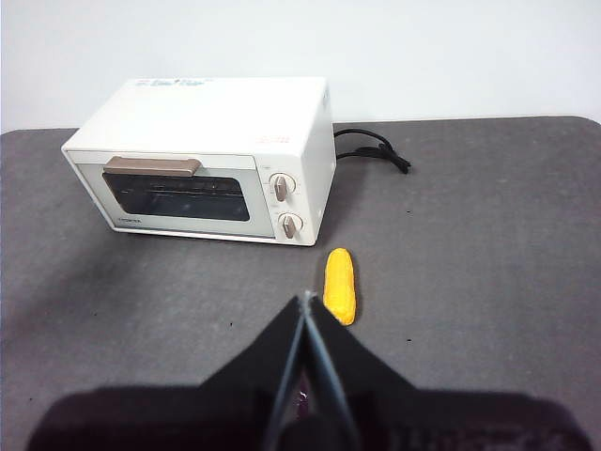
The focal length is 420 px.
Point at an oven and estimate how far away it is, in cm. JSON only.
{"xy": [208, 160], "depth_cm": 57.1}
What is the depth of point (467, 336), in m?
0.554
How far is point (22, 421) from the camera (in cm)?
53.7
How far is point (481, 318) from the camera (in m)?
0.570
